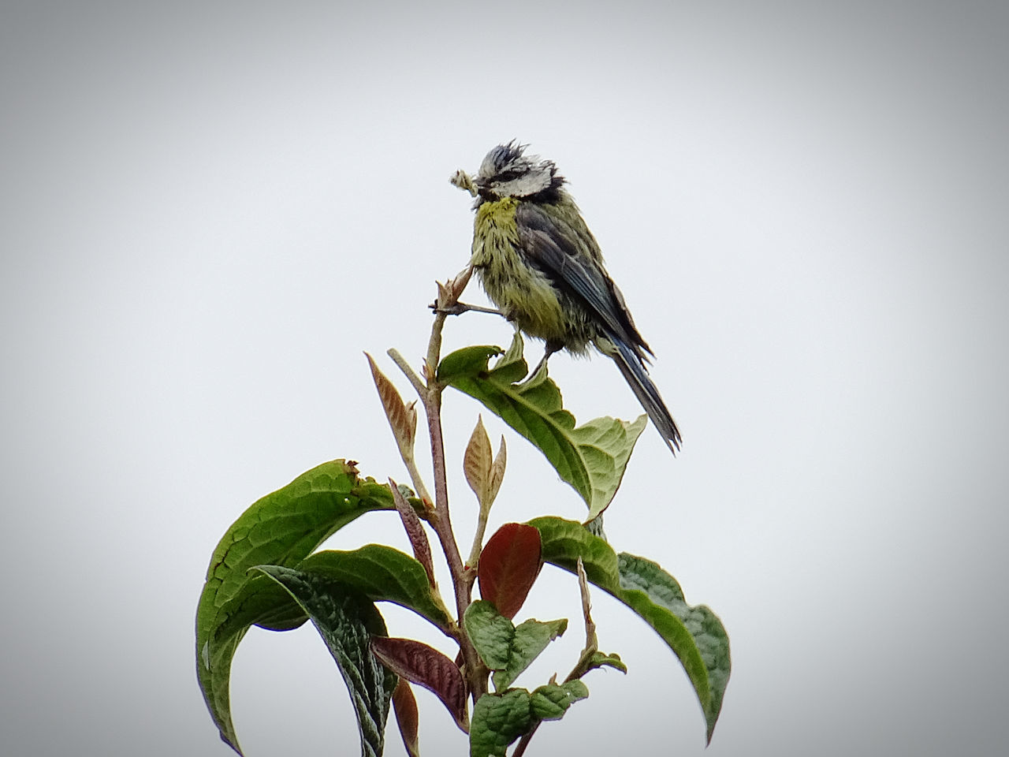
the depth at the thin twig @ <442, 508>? around 450 millimeters
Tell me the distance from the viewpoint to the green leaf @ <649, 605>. around 446 millimeters
